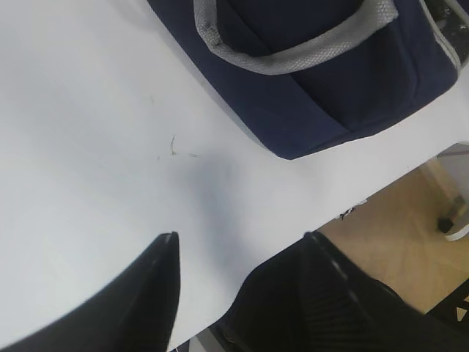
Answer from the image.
If the hand keeps moving straight where it points, how far until the fingertips are level with the grey strap seen at (375, 14)?
(1) 190mm
(2) 107mm
2
If the hand keeps moving straight where it points, how far until the fingertips are level with the bag seen at (318, 75)?
(1) 155mm
(2) 72mm
(3) 33mm
1
Does the bag seen at (318, 75) lie left or right of the jaws?
(1) left
(2) right
2
The gripper should point straight at the grey strap seen at (375, 14). How far must it move in each in-plane direction?
(1) 70mm to the left and 80mm down
(2) 70mm to the left and 80mm up
(3) 70mm to the right and 80mm up
(4) 70mm to the right and 80mm down
3
In the gripper's camera frame: up or down to point at the bag seen at (318, 75)?
(1) down
(2) up
2
